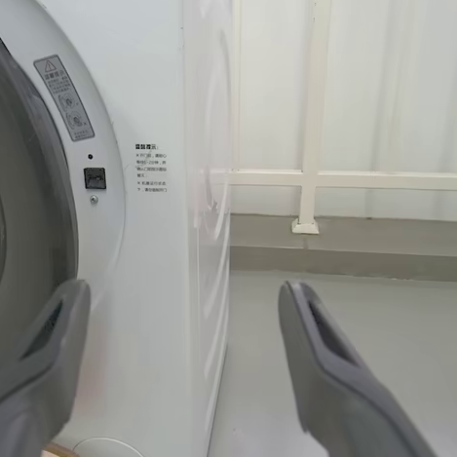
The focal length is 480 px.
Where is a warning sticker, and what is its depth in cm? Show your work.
Location: (49, 67)
Edge pixels: (45, 57), (86, 139)
Apparent size = sqrt((86 - 45)^2 + (139 - 57)^2) = 92 px
Physical size: about 8.5 cm
Distance from the camera = focal length * physical size / apparent size = 480 * 8.5 / 92 = 44.3 cm
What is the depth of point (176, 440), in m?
0.55
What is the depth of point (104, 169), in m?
0.47
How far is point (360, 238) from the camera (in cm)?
126.4
